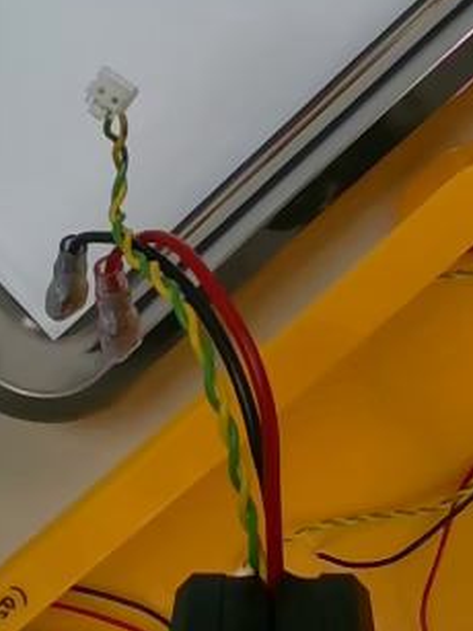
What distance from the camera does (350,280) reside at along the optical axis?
206 mm

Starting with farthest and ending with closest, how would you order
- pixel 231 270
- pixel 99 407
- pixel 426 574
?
1. pixel 426 574
2. pixel 99 407
3. pixel 231 270

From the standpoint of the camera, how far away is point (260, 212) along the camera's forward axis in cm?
24.6

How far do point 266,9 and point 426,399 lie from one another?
0.468ft

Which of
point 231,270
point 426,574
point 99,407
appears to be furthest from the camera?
point 426,574

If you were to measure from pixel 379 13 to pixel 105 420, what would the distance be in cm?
17.2

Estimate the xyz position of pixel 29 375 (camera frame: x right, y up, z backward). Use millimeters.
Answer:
(-67, -19, -273)

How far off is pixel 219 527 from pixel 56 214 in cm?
12.9

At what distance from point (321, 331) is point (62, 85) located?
0.121 m

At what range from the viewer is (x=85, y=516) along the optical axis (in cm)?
24.1

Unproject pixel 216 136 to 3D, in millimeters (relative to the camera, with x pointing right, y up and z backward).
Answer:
(-6, 58, -260)

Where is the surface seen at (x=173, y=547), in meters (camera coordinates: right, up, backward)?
(-0.023, -0.085, -0.318)

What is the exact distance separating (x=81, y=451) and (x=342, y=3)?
18.5 centimetres

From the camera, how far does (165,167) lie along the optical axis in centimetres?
26.5

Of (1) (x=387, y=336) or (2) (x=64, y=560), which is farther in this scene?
(1) (x=387, y=336)

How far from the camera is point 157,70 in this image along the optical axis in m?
0.254

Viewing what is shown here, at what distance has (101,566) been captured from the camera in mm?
324

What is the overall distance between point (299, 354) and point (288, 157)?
70 millimetres

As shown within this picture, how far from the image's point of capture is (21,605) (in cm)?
25.3

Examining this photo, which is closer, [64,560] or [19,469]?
[64,560]

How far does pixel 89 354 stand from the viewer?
27.7cm

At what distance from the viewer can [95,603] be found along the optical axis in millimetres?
330

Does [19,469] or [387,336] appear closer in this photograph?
[387,336]
